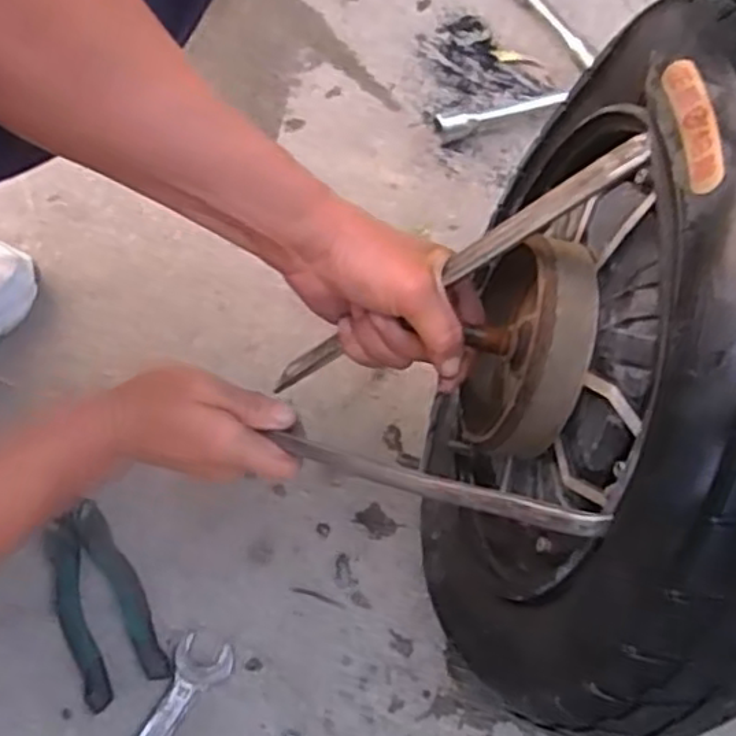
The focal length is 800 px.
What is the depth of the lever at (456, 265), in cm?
43.5
